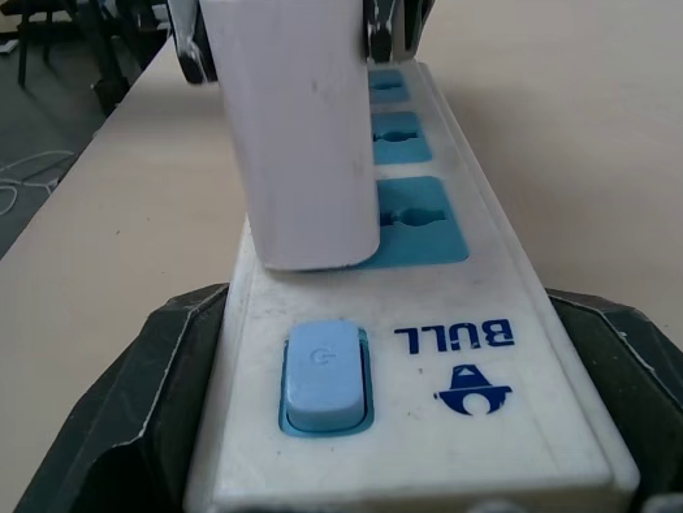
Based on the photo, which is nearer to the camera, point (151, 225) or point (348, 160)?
point (348, 160)

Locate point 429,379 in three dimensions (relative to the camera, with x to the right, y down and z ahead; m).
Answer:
(0.012, 0.017, 0.069)

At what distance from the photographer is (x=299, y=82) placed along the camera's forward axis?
0.234 ft

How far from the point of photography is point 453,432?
0.063 m

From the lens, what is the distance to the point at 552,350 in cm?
7.1

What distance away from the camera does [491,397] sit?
66 millimetres

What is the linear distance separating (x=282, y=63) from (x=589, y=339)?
5.9 centimetres

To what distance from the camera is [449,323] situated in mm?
77

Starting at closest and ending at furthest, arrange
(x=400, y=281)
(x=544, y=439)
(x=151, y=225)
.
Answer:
(x=544, y=439) < (x=400, y=281) < (x=151, y=225)

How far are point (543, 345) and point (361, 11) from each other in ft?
0.172

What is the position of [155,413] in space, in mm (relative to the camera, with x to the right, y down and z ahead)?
(-22, 19, 61)

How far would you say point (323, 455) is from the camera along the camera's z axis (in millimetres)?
63

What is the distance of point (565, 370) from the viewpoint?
6.9 cm

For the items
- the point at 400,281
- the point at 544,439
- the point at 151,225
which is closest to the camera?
the point at 544,439

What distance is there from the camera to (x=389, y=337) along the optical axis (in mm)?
76

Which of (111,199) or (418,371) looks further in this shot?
(111,199)

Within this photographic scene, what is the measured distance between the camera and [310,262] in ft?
0.281

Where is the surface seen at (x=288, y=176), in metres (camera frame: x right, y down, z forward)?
(-0.008, -0.012, 0.078)

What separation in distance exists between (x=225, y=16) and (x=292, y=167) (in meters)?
0.022

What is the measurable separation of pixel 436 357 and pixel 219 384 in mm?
31

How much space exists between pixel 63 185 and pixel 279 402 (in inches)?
6.96

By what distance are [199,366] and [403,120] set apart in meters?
0.092
